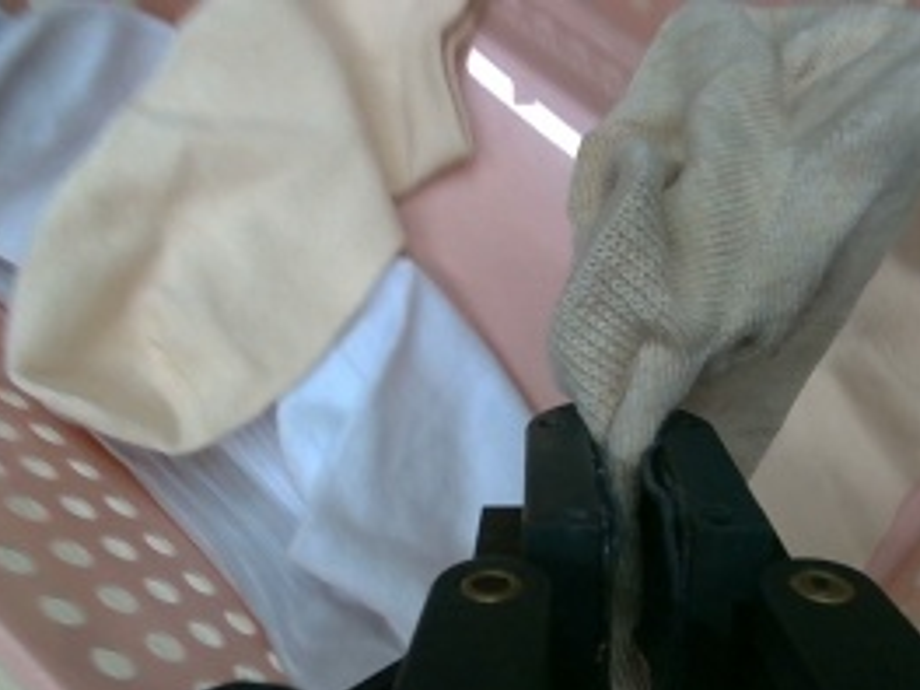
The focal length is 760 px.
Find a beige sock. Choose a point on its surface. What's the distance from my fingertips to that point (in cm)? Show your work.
Where the fingertips would meet: pixel (608, 463), depth ≈ 11.2 cm
Beige sock: pixel (218, 243), depth ≈ 20.3 cm
Ahead = object depth - fingertip depth = 20.3 - 11.2 = 9.1 cm
Right of the fingertips ≈ -9.7 cm
Down from the fingertips ≈ -5.4 cm
Straight-line distance = sqrt(ahead^2 + right^2 + down^2) = sqrt(9.1^2 + (-9.7)^2 + (-5.4)^2) = 14.4 cm
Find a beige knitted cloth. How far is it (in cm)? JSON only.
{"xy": [757, 162], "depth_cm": 9.0}
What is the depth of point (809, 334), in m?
0.099
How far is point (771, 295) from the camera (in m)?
0.087
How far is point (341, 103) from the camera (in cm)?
20.9
